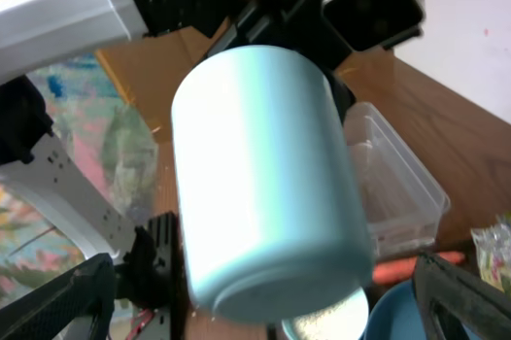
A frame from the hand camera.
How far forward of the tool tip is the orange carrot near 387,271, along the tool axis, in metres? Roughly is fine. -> about 0.28 metres
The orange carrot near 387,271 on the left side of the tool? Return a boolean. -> false
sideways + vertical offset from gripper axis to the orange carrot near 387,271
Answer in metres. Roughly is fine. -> 0.18 metres to the right / 0.26 metres down
